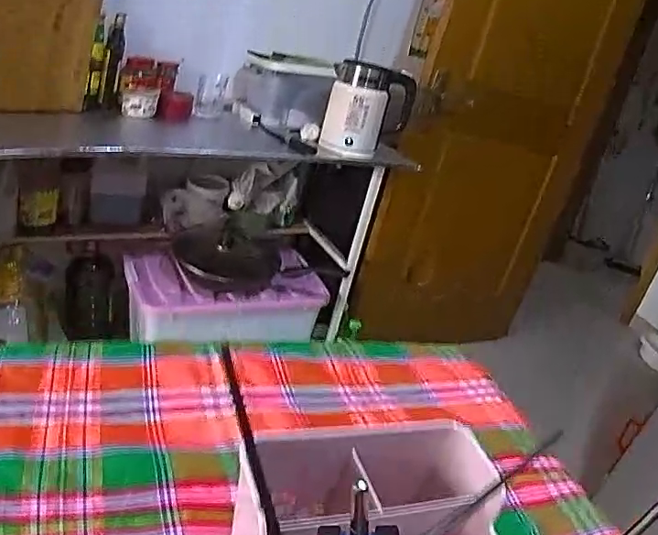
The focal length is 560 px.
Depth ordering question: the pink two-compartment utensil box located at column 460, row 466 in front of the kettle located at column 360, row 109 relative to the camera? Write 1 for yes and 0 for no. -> 1
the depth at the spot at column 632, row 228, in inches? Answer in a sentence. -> From where the picture was taken, the spot at column 632, row 228 is about 147.8 inches away.
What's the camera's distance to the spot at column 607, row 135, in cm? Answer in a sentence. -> The z-distance from the camera to the spot at column 607, row 135 is 321.5 centimetres.
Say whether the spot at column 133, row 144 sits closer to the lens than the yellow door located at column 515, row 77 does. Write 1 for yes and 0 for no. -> 1
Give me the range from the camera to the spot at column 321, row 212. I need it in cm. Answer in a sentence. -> The depth of the spot at column 321, row 212 is 177.1 centimetres.
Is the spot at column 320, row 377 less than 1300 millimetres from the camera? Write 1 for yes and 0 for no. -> 1
